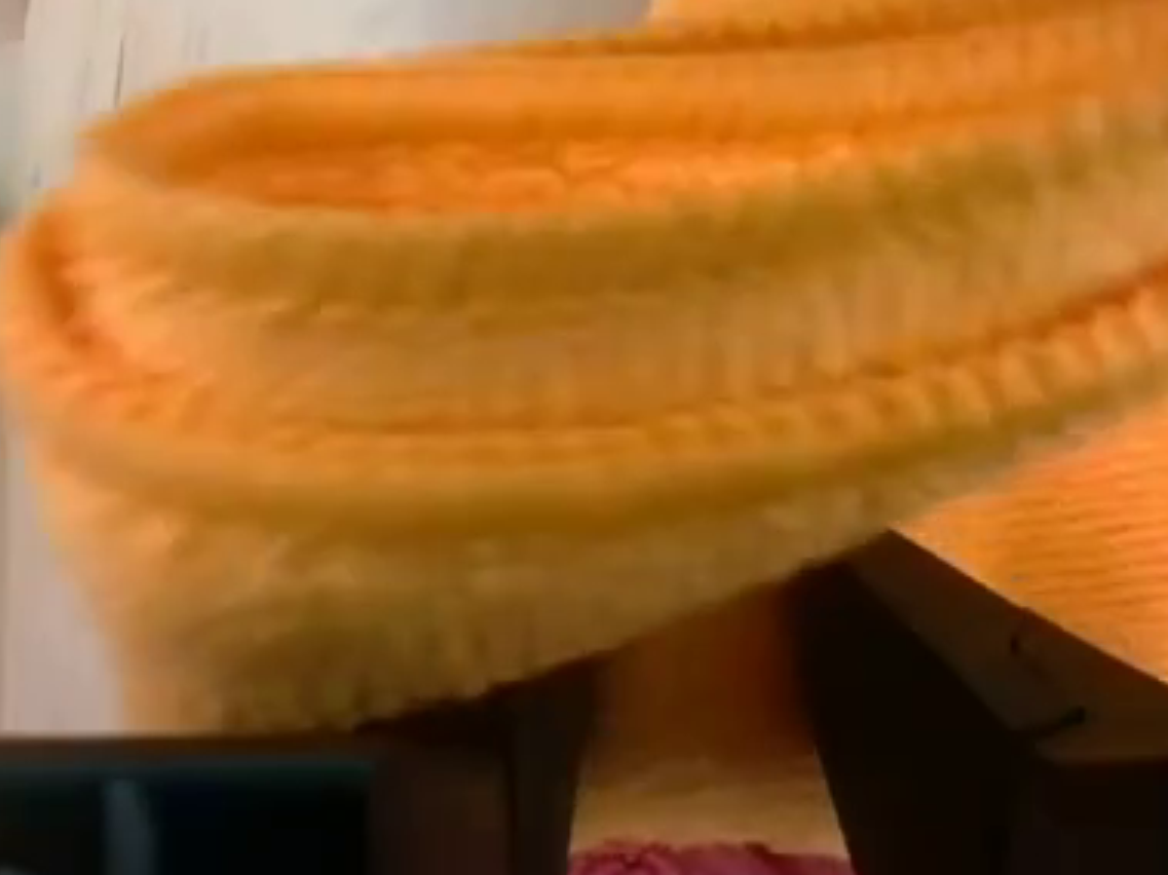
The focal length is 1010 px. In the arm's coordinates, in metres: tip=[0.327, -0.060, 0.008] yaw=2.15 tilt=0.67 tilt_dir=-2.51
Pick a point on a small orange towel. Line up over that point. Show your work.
Small orange towel: pixel (691, 716)
Where the gripper would land: (703, 536)
Error right in the image ≈ -0.002 m
Error up in the image ≈ -0.020 m
Image right, in the arm's axes = (cos(yaw), sin(yaw)) = (cos(2.15), sin(2.15)) = (-0.547, 0.837)
Image up, in the arm's axes = (-sin(yaw), cos(yaw)) = (-0.837, -0.547)
Move = error right × image right + error up × image up = -0.002 × (-0.547, 0.837) + (-0.020) × (-0.837, -0.547) = (0.018, 0.009) m
Target = tip + move = (0.327, -0.060) + (0.018, 0.009) = (0.345, -0.051) m
Length of the move = √(0.018² + 0.009²) = 0.02012 m
Lined up to begin with (within 0.02 m)? 0.02012 ≥ 0.02, so no
